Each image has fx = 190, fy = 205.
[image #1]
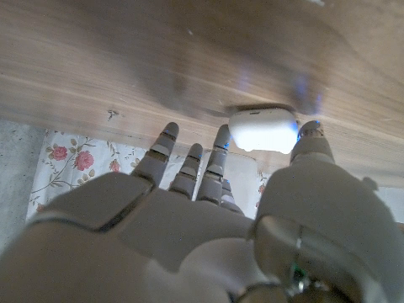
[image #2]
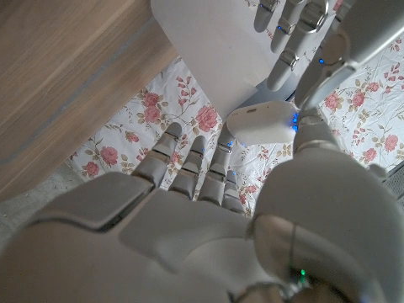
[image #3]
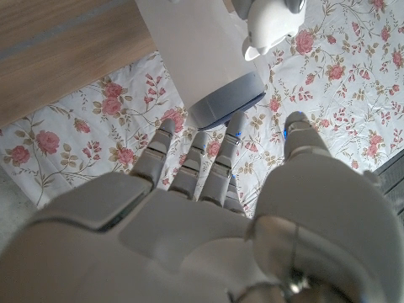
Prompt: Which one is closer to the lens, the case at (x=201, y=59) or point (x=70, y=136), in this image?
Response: case at (x=201, y=59)

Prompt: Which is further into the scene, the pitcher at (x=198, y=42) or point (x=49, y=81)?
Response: point (x=49, y=81)

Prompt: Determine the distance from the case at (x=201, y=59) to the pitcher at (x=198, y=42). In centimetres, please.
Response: 2.4

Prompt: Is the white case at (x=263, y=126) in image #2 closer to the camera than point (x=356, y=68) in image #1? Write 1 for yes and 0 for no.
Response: 0

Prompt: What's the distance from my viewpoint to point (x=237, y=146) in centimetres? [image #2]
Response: 71.6

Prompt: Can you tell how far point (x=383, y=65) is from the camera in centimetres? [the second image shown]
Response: 61.6

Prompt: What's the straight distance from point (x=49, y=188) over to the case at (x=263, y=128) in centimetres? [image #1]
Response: 84.8

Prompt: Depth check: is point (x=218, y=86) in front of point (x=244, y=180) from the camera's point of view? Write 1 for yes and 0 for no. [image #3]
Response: 1

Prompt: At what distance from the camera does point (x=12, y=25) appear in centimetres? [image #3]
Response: 32.7

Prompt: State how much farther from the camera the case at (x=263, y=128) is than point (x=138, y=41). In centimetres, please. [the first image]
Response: 3.6

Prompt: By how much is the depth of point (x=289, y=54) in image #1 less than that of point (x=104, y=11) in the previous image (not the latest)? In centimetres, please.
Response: 21.2

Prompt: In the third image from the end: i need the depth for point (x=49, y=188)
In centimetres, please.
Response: 74.1

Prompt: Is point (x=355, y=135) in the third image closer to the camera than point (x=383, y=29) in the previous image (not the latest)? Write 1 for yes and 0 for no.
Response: 0

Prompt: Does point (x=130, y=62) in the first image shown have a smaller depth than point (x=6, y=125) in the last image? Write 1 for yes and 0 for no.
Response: 1

